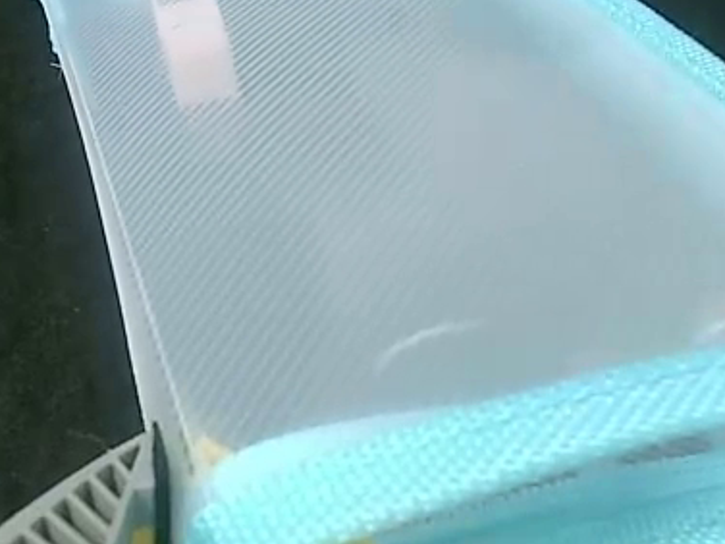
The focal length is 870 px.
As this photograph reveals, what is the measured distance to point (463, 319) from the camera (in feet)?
0.709

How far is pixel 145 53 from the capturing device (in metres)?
0.284

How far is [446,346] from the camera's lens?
0.210m

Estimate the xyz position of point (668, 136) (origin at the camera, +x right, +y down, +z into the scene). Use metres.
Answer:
(0.080, -0.035, 0.243)

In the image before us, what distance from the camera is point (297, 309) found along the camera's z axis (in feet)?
0.701

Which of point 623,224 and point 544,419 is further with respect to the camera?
point 623,224

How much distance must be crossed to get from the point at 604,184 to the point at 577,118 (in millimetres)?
28

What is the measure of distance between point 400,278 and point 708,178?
0.265ft

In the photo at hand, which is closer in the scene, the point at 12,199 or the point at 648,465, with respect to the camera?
the point at 648,465

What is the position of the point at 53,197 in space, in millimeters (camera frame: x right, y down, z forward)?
(-104, -25, 289)

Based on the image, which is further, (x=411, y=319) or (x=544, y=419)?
(x=411, y=319)

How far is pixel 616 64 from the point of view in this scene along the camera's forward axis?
265 millimetres

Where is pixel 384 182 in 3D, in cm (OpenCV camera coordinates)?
(0.6, -2.5, 24.6)

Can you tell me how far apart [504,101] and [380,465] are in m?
0.176

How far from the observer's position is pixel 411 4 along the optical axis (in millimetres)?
297

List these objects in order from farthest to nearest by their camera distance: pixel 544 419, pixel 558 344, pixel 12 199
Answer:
pixel 12 199 > pixel 558 344 > pixel 544 419

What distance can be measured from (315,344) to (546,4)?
14.7 centimetres

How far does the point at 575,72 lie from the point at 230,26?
0.109 m

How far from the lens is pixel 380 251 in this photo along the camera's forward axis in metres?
0.228

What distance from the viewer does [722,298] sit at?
20.8 cm

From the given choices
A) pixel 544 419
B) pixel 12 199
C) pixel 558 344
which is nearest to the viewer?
pixel 544 419

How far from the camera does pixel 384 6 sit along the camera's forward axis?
296mm

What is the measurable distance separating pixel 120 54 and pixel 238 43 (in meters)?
0.039
